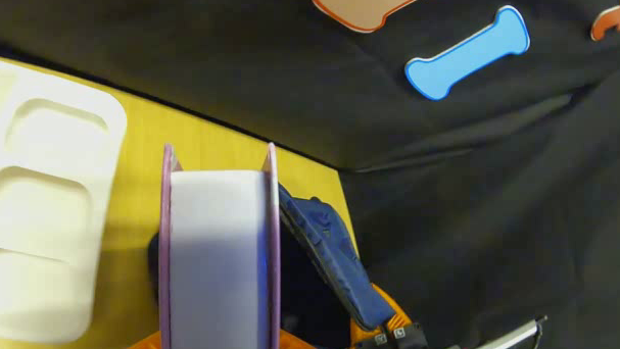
the spot at (153, 65) distance from lens (cm) = 42.4
closer one (the spot at (290, 158), the spot at (153, 54)) = spot at (153, 54)
camera range to the spot at (376, 44) (cm) = 45.6
the spot at (264, 229) to the spot at (153, 65) dist (cm) = 43.7
